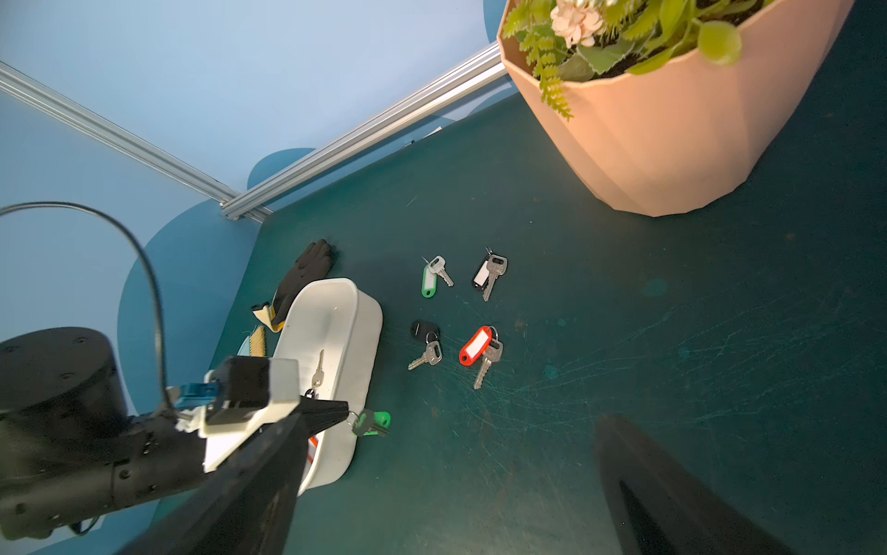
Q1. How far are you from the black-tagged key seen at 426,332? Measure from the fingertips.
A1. approximately 31.3 centimetres

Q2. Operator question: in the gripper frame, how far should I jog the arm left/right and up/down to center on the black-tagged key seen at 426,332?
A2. left 2.8 centimetres, down 16.4 centimetres

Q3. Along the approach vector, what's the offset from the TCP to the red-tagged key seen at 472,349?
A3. approximately 21.6 centimetres

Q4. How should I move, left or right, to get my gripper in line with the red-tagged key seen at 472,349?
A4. right

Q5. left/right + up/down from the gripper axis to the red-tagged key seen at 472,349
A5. right 2.8 centimetres, down 15.0 centimetres

